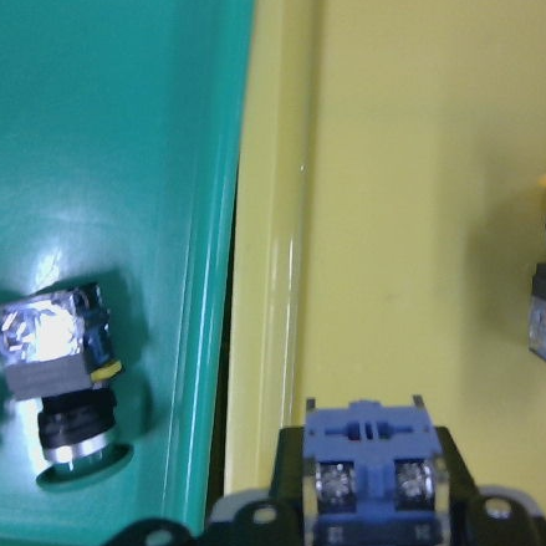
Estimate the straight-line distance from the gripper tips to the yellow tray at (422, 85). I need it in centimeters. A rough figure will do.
16
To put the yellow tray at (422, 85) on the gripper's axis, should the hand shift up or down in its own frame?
up
